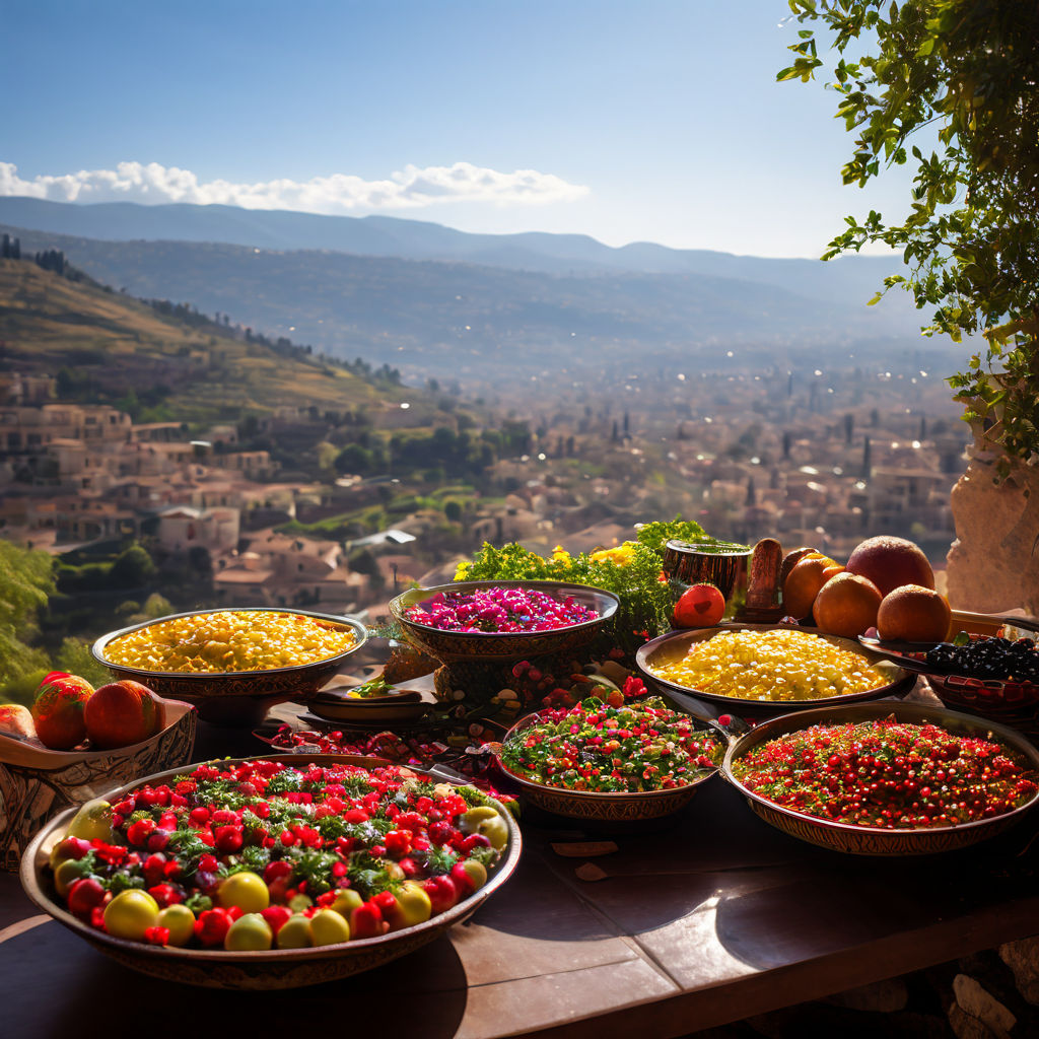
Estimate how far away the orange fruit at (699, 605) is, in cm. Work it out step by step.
Edge pixels: (674, 607), (725, 607)
True size: about 19.8 cm
Apparent size = 725 - 674 = 51 px
Focal length: about 830 px
Depth = focal length * true size / apparent size = 830 * 19.8 / 51 = 322.2 cm
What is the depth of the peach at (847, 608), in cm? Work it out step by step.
Edge pixels: (812, 604), (880, 604)
True size: about 25.0 cm
Apparent size = 880 - 812 = 68 px
Depth = focal length * true size / apparent size = 830 * 25.0 / 68 = 305.1 cm
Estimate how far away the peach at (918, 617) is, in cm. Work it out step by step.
Edge pixels: (877, 613), (951, 614)
True size: about 25.6 cm
Apparent size = sqrt((951 - 877)^2 + (614 - 613)^2) = 74 px
Depth = focal length * true size / apparent size = 830 * 25.6 / 74 = 287.1 cm
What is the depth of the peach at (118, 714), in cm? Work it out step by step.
Edge pixels: (84, 713), (162, 713)
True size: about 19.7 cm
Apparent size = 162 - 84 = 78 px
Depth = focal length * true size / apparent size = 830 * 19.7 / 78 = 209.6 cm
